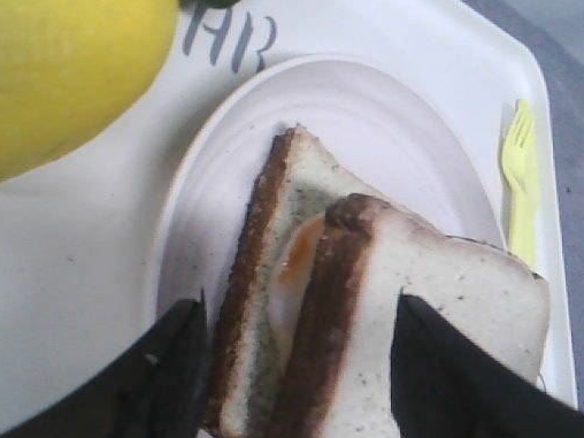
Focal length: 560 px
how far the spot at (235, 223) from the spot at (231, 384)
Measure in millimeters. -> 60
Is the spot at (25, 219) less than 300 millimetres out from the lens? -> yes
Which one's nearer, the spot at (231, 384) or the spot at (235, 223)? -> spot at (231, 384)
